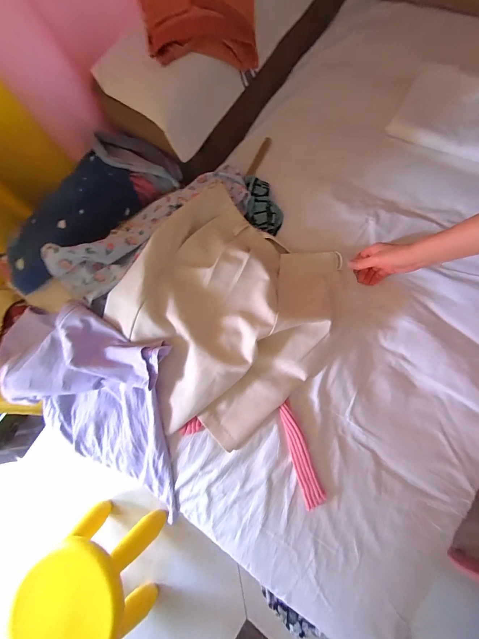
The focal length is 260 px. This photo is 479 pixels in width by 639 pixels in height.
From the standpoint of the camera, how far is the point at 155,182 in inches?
22.69

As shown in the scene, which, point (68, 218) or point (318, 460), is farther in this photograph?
point (68, 218)

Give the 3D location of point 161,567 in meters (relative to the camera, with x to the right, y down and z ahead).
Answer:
(-0.250, 0.795, 0.838)

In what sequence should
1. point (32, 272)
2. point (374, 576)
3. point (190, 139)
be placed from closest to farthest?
1. point (374, 576)
2. point (32, 272)
3. point (190, 139)

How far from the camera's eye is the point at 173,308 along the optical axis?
1.540ft

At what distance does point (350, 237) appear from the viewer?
585mm

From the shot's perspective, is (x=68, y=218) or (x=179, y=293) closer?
(x=179, y=293)

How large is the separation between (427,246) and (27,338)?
2.588ft

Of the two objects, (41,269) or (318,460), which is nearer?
(318,460)

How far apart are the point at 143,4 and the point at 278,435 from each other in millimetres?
906

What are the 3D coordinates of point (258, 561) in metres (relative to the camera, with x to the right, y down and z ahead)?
(0.033, 0.416, 0.449)

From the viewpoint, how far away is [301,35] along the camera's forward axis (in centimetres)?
70.1

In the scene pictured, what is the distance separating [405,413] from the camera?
1.588ft

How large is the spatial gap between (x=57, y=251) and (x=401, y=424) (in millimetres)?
712

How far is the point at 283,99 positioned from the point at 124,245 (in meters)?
0.576

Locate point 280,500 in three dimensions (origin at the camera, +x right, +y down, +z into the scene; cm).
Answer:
(7.2, 31.9, 46.1)

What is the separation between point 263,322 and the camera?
45.1 cm

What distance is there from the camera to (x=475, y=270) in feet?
1.750

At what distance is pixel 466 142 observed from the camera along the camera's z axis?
0.611 m

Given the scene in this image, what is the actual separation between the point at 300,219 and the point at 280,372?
1.154 feet

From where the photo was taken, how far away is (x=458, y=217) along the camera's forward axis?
582 mm

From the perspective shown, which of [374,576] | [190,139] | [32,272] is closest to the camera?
[374,576]

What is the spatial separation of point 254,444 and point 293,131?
74.0 centimetres
